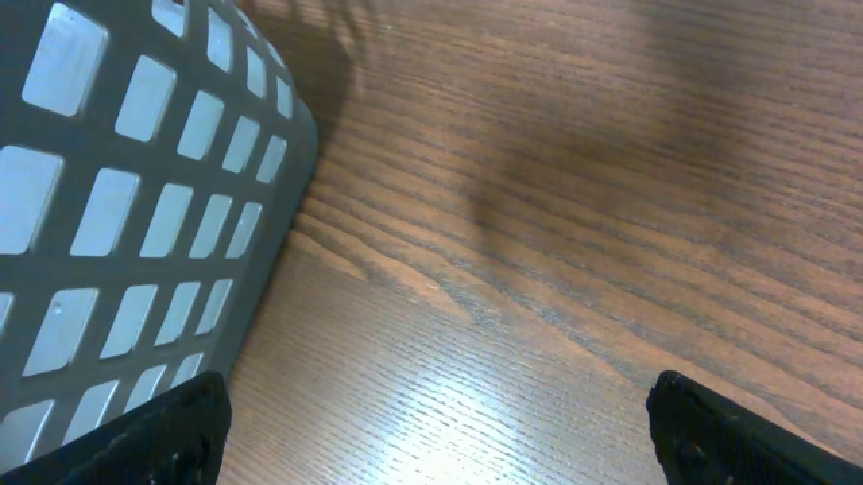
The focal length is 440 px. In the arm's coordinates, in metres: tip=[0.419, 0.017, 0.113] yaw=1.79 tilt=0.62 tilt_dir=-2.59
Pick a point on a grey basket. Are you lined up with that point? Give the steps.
Grey basket: pixel (159, 136)
Going straight down, the gripper lands at: (487, 343)
Gap right in the picture ≈ -0.080 m
Gap up in the picture ≈ 0.067 m
Picture right, in the arm's axes = (cos(yaw), sin(yaw)) = (cos(1.79), sin(1.79)) = (-0.217, 0.976)
Picture up, in the arm's axes = (-sin(yaw), cos(yaw)) = (-0.976, -0.217)
Move = gap right × picture right + gap up × picture up = -0.080 × (-0.217, 0.976) + 0.067 × (-0.976, -0.217) = (-0.048, -0.093) m
New position = tip + move = (0.419, 0.017) + (-0.048, -0.093) = (0.371, -0.076) m
Distance to move = √((-0.048)² + (-0.093)²) = 0.105 m
Lined up (within 0.02 m)? 0.105 ≥ 0.02, so no
